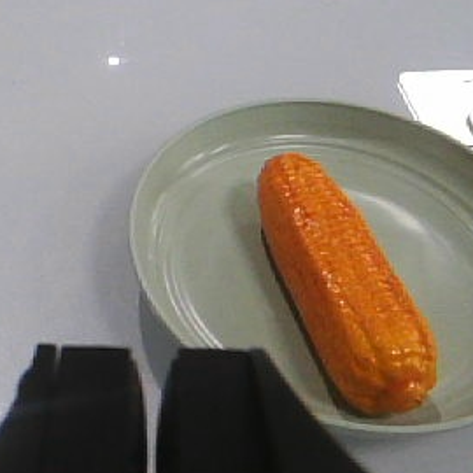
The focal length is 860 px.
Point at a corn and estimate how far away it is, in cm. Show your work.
Location: (372, 338)
Endpoints: (296, 310), (386, 256)
Size in pixels = √((386 - 296)² + (310 - 256)²) = 105 px
True size ≈ 4.4 cm
Depth = focal length × true size / size in pixels = 860 × 4.4 / 105 = 36.0 cm
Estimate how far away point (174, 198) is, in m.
0.419
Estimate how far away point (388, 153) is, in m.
0.457
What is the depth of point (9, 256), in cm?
40.7
